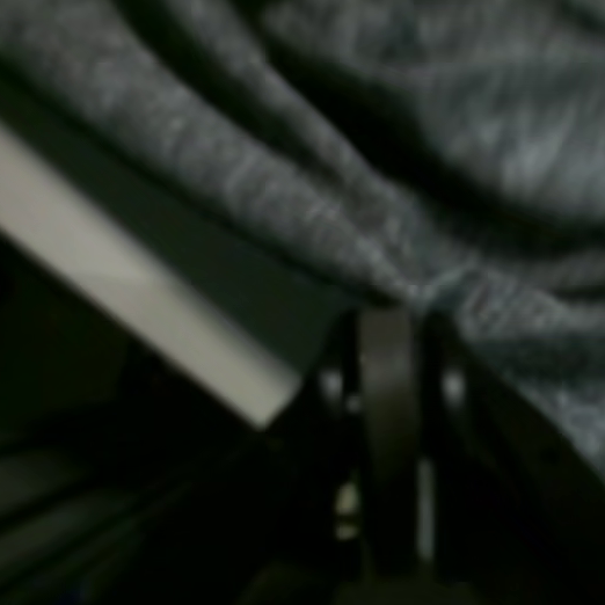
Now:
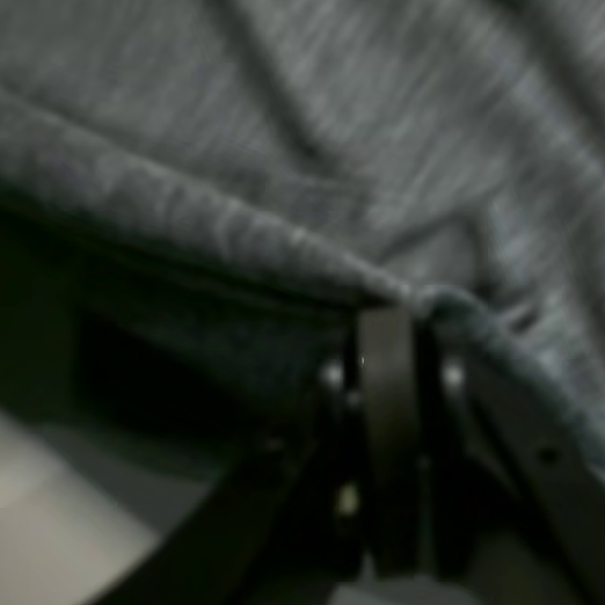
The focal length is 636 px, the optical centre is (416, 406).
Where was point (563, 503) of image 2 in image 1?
on the gripper
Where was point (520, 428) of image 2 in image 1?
on the gripper
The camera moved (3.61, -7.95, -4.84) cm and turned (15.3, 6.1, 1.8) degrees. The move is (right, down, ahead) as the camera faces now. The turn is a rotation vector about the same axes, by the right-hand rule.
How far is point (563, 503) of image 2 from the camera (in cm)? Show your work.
Same point in image 1: it moves with the camera, so can't triangulate
Depth ≈ 7.2 cm
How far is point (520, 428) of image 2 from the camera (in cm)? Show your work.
Same point in image 1: it moves with the camera, so can't triangulate
Depth ≈ 8.5 cm
